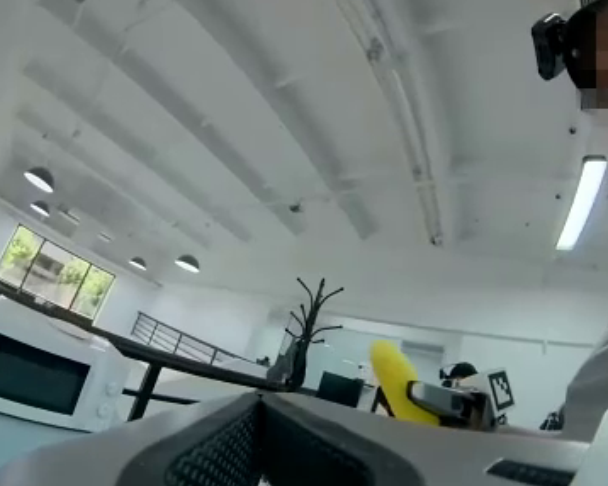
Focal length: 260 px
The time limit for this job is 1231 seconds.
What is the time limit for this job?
The time limit is 1231 seconds.
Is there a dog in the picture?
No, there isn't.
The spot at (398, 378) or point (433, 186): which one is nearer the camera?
spot at (398, 378)
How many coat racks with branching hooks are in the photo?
Just one.
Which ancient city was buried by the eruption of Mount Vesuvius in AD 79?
Pompeii.
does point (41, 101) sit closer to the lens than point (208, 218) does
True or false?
True
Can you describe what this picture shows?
A tilted view of a bright white room with a beamed ceiling, hanging lamps, a window, a white microwave, a dark coat rack and a yellow object near a gripper with a black-and-white marker.
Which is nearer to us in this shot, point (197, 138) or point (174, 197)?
point (197, 138)
